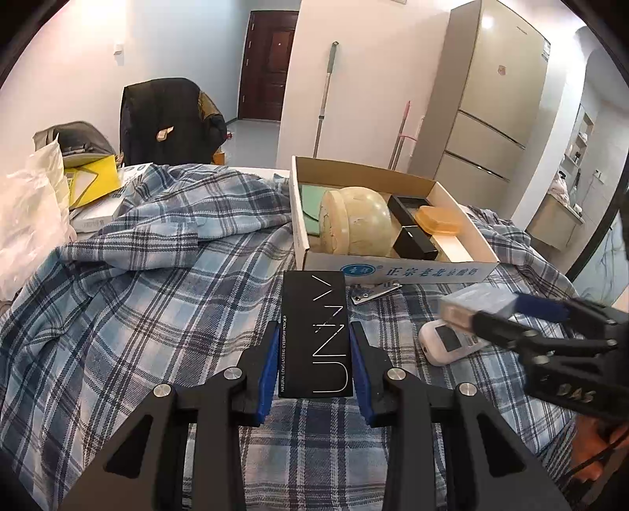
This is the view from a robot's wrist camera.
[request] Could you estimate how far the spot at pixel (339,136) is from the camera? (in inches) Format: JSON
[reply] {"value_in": 57.4}
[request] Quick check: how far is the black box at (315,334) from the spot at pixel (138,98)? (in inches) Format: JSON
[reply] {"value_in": 56.9}
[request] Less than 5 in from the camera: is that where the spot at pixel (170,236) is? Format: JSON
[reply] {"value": false}
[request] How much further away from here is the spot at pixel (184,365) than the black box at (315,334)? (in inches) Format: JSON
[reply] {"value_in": 0.9}
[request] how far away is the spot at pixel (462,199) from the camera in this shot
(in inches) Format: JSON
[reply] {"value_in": 47.1}
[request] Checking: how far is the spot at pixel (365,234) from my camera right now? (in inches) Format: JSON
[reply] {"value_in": 7.1}
